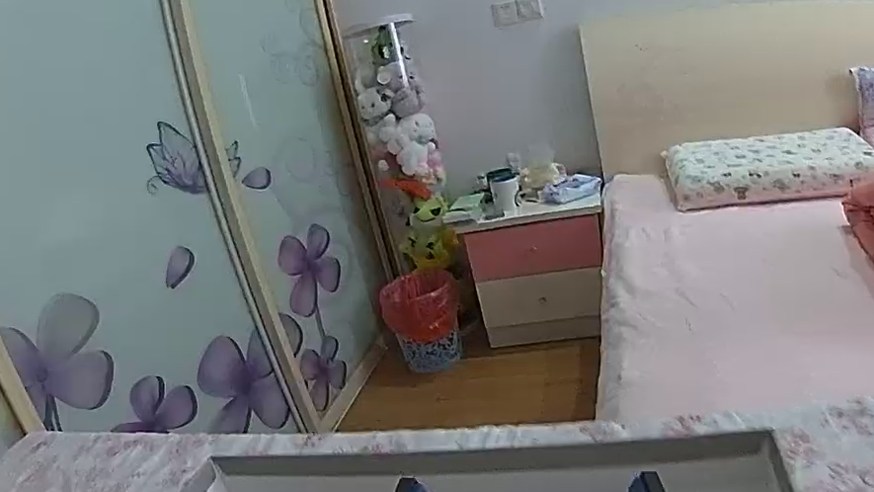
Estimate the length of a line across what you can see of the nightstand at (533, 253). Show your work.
Physical size ≈ 46.3 cm
Opposite edges: (526, 204), (547, 340)
Apparent size = √((547 - 526)² + (340 - 204)²) = 138 px
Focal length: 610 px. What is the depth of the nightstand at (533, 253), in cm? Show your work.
Distance = focal length × physical size / apparent size = 610 × 46.3 / 138 = 204.7 cm
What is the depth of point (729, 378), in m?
0.917
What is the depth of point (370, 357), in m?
2.135
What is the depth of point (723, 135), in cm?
191.6
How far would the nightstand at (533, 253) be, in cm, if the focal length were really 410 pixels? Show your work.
Distance = focal length × physical size / apparent size = 410 × 46.3 / 138 = 137.6 cm
